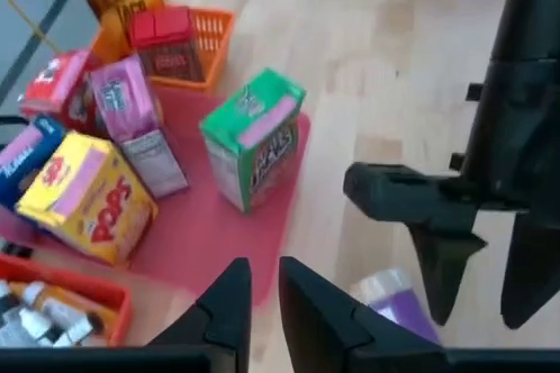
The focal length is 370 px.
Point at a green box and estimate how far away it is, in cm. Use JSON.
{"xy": [250, 128], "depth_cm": 26.4}
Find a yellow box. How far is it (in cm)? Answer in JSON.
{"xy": [87, 200], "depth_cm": 26.1}
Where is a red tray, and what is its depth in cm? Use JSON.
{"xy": [202, 234], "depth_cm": 36.3}
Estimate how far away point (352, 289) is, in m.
0.320
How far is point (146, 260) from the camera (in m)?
0.358
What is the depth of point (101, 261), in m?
0.311
